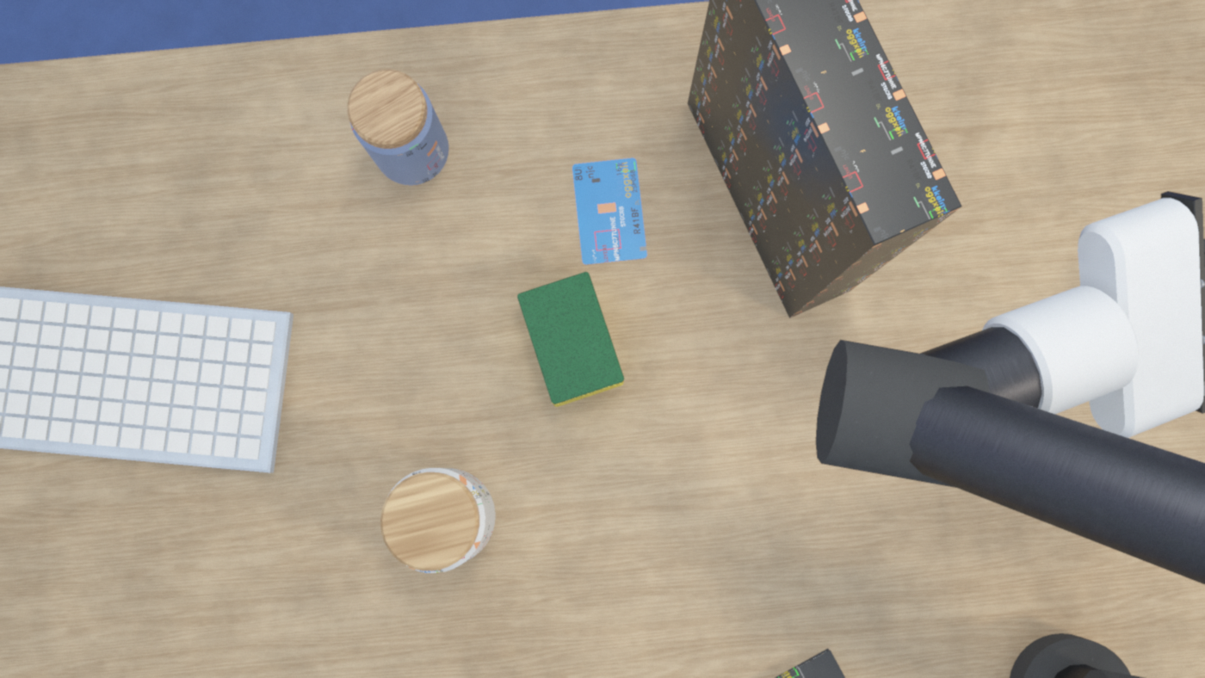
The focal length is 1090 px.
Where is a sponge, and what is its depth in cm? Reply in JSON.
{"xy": [571, 339], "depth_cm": 85.2}
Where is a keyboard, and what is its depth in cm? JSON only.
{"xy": [142, 379], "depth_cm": 87.4}
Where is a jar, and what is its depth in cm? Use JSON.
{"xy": [398, 126], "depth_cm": 79.8}
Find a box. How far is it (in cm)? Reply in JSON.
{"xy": [814, 143], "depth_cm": 63.1}
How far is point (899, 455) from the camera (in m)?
0.549
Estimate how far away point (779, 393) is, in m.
0.885
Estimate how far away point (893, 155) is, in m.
0.613
